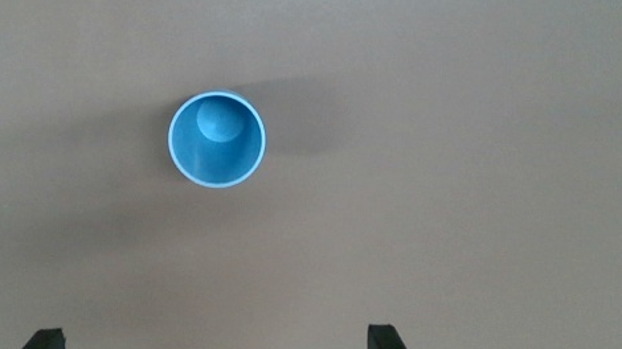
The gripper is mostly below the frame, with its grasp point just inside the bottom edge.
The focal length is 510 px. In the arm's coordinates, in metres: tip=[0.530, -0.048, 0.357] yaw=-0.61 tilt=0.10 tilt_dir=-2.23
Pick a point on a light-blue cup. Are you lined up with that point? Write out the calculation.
Light-blue cup: at (216, 132)
Spot straight below the gripper: (237, 132)
Gap right in the picture ≈ -0.021 m
Gap up in the picture ≈ 0.000 m
Picture right, in the arm's axes = (cos(yaw), sin(yaw)) = (cos(-0.61), sin(-0.61)) = (0.820, -0.573)
Picture up, in the arm's axes = (-sin(yaw), cos(yaw)) = (0.573, 0.820)
Move = gap right × picture right + gap up × picture up = -0.021 × (0.820, -0.573) + 0.000 × (0.573, 0.820) = (-0.017, 0.012) m
Goal = tip + move = (0.530, -0.048) + (-0.017, 0.012) = (0.513, -0.036) m
Distance to move = √((-0.017)² + 0.012²) = 0.021 m
Lined up (within 0.02 m)? 0.021 ≥ 0.02, so no
